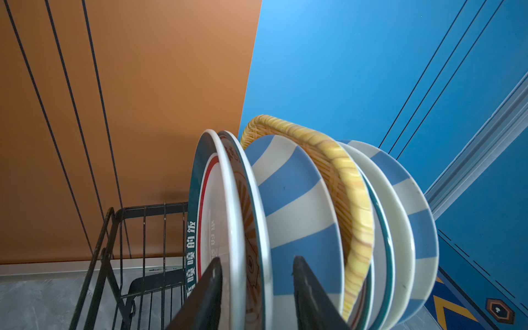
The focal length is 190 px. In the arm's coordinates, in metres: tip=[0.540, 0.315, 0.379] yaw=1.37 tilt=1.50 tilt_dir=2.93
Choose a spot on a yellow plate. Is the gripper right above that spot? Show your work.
Yellow plate: at (351, 182)
Spot straight below the gripper: (255, 265)
Offset right in the picture: about 0.051 m
Offset up in the picture: about 0.033 m
Picture right, in the arm's axes = (cos(yaw), sin(yaw)) = (cos(1.37), sin(1.37)) = (0.199, 0.980)
Picture up, in the arm's axes = (-sin(yaw), cos(yaw)) = (-0.980, 0.199)
Move = offset right * picture right + offset up * picture up = 0.051 * (0.199, 0.980) + 0.033 * (-0.980, 0.199) = (-0.022, 0.057) m
New position = tip + move = (0.540, 0.315) + (-0.022, 0.057) = (0.518, 0.372) m
Length of the move = sqrt((-0.022)^2 + 0.057^2) = 0.061 m
Lined up (within 0.02 m)? 0.061 >= 0.02, so no
